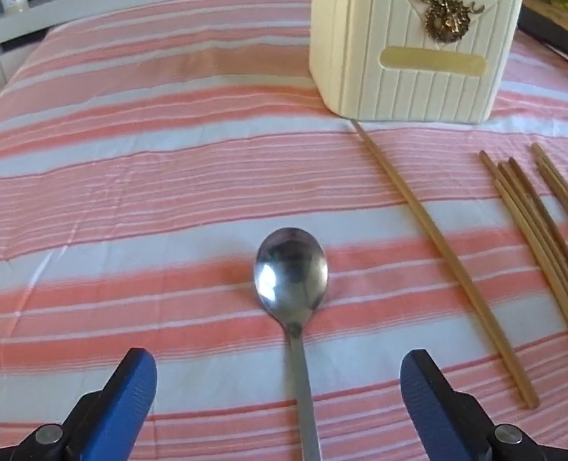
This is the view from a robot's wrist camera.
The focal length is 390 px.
### Along the viewing direction, how far away is the steel spoon seen at x=290, y=273?
[A] 0.178 meters
[B] 0.086 meters
[A]

### Tell me: the white ribbed holder seen at x=413, y=48 or the spot at pixel x=74, y=423, which is nearer the camera?
[A] the spot at pixel x=74, y=423
[B] the white ribbed holder seen at x=413, y=48
[A]

### Depth estimate for the spot at pixel x=544, y=19, please.
[A] 0.523 meters
[B] 1.019 meters
[A]

### Taking 0.09 meters as the threshold, is the spot at pixel x=259, y=441 beyond it from the camera?
[A] No
[B] Yes
[B]

### Could you estimate how far the spot at pixel x=179, y=383 is from the camera?
[A] 0.104 meters
[B] 0.155 meters
[B]

### What is the depth value of the spot at pixel x=144, y=4?
[A] 0.580 meters
[B] 1.959 meters
[C] 0.870 meters
[D] 1.306 meters
[A]

